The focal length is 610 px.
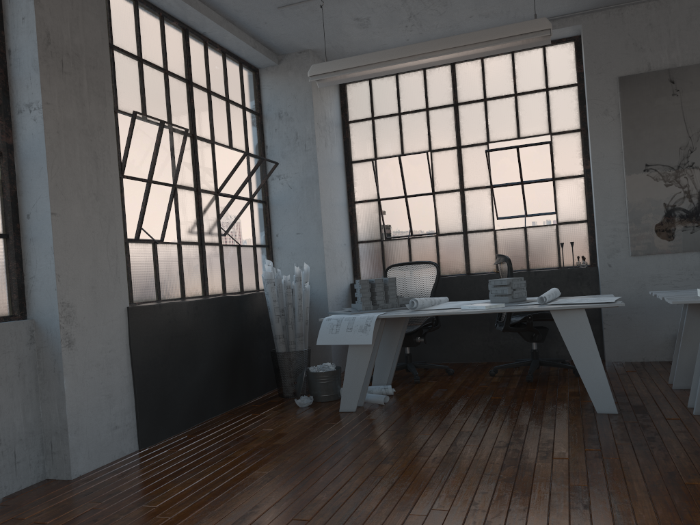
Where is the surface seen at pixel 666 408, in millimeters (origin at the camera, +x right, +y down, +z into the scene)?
(2010, 820, 3852)

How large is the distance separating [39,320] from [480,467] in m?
2.48

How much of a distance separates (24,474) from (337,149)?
14.6ft

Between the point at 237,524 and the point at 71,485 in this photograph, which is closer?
the point at 237,524

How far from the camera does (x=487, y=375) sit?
545cm

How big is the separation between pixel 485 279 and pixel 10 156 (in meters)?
4.38

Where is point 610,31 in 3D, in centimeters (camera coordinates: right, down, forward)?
(239, -228, 558)

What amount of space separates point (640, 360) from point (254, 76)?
15.2 ft

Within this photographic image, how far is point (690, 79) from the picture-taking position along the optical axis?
5.35 m

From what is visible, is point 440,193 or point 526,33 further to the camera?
point 440,193

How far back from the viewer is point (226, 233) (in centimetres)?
568

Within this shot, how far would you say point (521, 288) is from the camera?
459 cm

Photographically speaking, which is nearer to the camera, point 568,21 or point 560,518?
point 560,518

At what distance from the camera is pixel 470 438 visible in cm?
351

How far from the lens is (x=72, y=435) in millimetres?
3317

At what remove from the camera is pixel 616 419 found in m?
3.69

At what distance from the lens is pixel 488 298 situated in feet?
20.3

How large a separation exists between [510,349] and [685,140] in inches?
98.0

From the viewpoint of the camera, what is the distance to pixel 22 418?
3235 mm

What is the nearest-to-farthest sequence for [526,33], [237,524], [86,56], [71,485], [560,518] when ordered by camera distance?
1. [560,518]
2. [237,524]
3. [71,485]
4. [86,56]
5. [526,33]

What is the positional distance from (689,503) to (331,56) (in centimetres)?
524

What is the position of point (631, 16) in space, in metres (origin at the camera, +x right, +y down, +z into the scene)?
(2.56, -2.39, 5.51)

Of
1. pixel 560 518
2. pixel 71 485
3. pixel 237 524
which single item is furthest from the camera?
pixel 71 485
